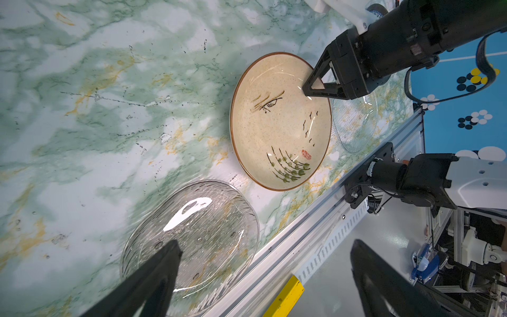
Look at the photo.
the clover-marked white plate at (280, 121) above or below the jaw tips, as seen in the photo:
Above
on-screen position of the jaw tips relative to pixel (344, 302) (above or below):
Above
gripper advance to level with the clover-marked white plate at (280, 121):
19.7 centimetres
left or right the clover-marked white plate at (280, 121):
Right
